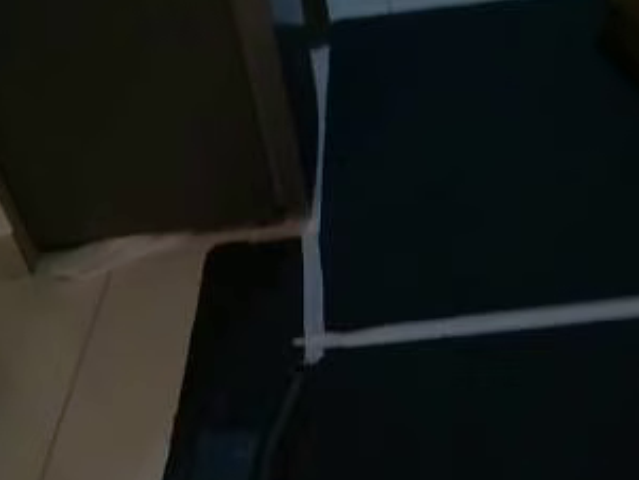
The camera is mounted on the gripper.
Depth to the spot at (54, 410), please.
A: 252.0 cm
B: 533.0 cm
C: 56.3 cm
D: 119.2 cm
D
Find the depth of the spot at (88, 410).
A: 242.7 cm
B: 57.3 cm
C: 118.0 cm
D: 499.4 cm
C
is the spot at (177, 398) closer than 290 cm to the camera
A: No
B: Yes
B
